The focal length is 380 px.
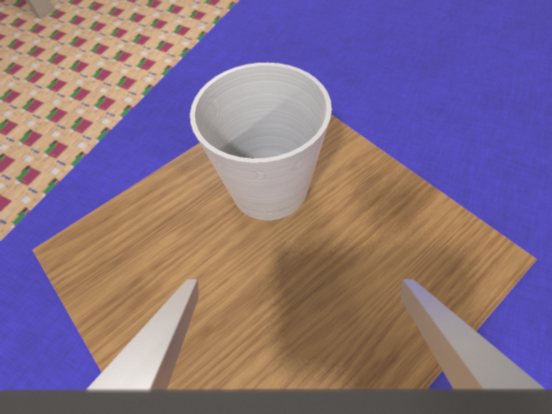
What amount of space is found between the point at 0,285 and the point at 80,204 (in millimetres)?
82

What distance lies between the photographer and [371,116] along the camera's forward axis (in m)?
0.356

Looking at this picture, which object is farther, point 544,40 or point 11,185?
point 11,185

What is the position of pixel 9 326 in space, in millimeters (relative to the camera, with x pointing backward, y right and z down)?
(-264, -188, 84)

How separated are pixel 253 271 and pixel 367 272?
0.273 ft

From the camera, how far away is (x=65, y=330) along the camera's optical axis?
0.854ft

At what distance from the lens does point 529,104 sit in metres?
0.353

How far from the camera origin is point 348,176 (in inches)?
12.52

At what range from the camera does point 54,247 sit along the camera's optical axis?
0.296 m

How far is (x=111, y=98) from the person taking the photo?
5.910ft

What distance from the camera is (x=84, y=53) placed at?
200.8 cm

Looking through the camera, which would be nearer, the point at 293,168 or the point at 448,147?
the point at 293,168

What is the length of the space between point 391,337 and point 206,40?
371mm

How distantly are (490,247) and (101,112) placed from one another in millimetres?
1830

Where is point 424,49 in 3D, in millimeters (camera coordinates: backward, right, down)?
(-405, 160, -170)

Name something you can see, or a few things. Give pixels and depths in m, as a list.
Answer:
- cup (260, 128): 0.304 m

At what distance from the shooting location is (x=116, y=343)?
9.96 inches

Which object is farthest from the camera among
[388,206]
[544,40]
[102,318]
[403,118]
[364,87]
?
[544,40]
